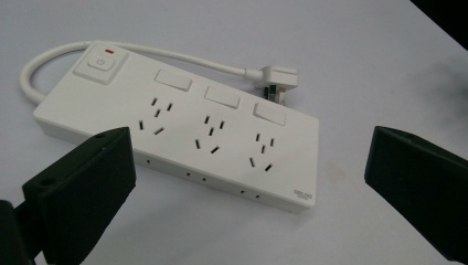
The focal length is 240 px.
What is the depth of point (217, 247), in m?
0.17
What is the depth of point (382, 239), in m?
0.21
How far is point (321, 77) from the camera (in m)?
0.29
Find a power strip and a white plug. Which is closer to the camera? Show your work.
Power strip: at (182, 133), depth ≈ 18.3 cm
White plug: at (276, 78), depth ≈ 22.3 cm
Compare the depths: 18.3 < 22.3
Answer: power strip
